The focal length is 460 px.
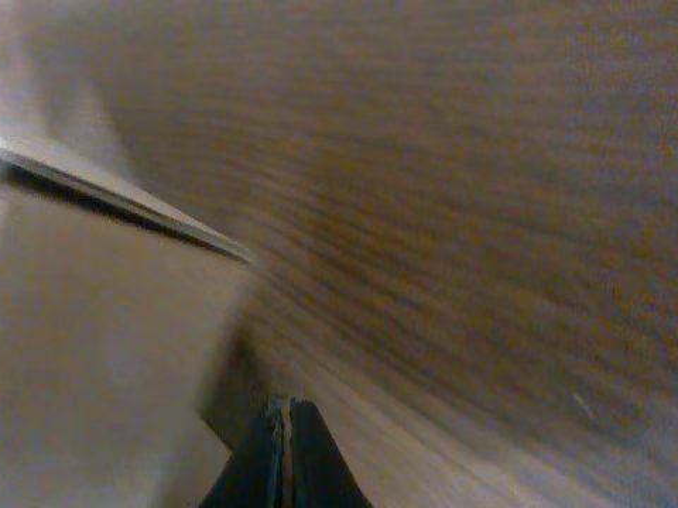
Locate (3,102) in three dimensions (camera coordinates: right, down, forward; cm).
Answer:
(-25.9, -11.7, 32.5)

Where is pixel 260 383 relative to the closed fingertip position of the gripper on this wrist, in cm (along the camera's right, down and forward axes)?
(-1.5, 0.7, 5.2)

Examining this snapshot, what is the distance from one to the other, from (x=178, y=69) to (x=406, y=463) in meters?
0.12

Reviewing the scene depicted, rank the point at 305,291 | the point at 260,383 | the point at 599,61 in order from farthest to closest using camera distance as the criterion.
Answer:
the point at 260,383, the point at 305,291, the point at 599,61

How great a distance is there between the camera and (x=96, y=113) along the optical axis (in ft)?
0.61

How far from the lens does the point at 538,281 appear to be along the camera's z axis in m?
0.07

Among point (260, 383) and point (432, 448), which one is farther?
point (260, 383)

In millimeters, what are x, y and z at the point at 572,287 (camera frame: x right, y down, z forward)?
(33, 5, 69)

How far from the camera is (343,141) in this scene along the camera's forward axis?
0.301 feet

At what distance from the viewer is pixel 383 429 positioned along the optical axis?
109mm

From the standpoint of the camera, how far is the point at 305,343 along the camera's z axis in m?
0.12

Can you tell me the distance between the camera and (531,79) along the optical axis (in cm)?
6.5

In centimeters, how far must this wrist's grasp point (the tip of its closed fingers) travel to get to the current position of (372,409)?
2.4

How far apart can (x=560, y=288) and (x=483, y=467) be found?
0.04 meters

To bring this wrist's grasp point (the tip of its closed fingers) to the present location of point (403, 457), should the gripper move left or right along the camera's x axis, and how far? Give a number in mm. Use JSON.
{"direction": "right", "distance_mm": 25}

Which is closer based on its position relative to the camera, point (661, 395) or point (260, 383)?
point (661, 395)

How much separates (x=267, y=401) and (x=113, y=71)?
0.13 meters

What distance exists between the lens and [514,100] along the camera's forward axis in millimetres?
67

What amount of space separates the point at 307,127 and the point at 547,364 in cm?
6.4

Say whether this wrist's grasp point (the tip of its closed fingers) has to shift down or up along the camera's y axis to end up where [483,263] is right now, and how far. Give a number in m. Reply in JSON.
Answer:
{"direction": "up", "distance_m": 0.033}

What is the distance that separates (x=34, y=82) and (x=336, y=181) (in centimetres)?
24.4

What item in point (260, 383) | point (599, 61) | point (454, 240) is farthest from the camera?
point (260, 383)

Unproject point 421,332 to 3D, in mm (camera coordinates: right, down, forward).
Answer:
(16, 15, 92)

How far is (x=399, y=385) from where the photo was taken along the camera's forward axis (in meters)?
0.10

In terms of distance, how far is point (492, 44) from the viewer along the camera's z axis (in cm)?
6.7

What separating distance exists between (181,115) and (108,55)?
5.7 centimetres
